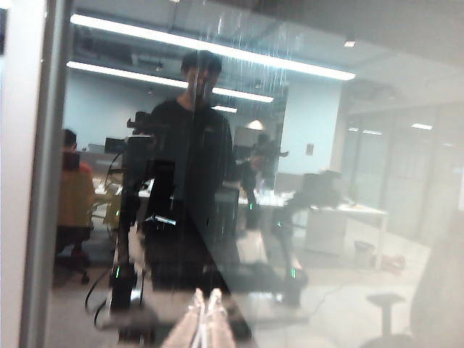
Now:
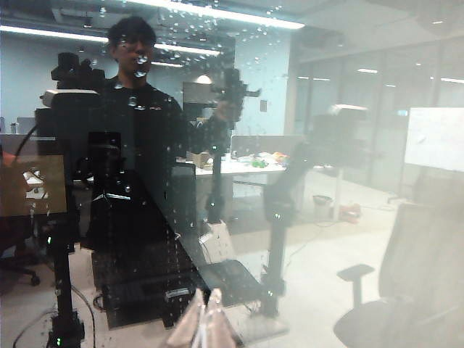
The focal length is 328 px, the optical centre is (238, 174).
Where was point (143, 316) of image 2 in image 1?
[182, 288]
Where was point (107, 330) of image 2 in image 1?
[152, 292]
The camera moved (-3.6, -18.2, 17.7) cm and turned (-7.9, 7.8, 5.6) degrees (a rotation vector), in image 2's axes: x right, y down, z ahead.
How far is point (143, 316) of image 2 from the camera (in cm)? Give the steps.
Match in image 1: (182, 288)
Lens distortion: small
Corrected for the turn = (182, 288) rotated by (7.9, -7.8, -5.6) degrees = (147, 249)
Disparity in y = 249 - 316 = -67 px
Pixels from centre = 249 - 174 = 75 px
Depth = (focal length · move down - pixels from centre · move ahead) / disparity = (328 · (-18.2) - 75 · 17.7) / (-67) = (-5969.6 - 1327.5) / (-67) = -7297.1 / (-67) = 108.9 cm
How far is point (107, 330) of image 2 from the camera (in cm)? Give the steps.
Match in image 1: (152, 292)
Lens distortion: small
Corrected for the turn = (152, 292) rotated by (7.9, -7.8, -5.6) degrees = (117, 257)
Disparity in y = 257 - 330 = -73 px
Pixels from centre = 257 - 174 = 83 px
Depth = (focal length · move down - pixels from centre · move ahead) / disparity = (328 · (-18.2) - 83 · 17.7) / (-73) = (-5969.6 - 1469.1) / (-73) = -7438.7 / (-73) = 101.9 cm
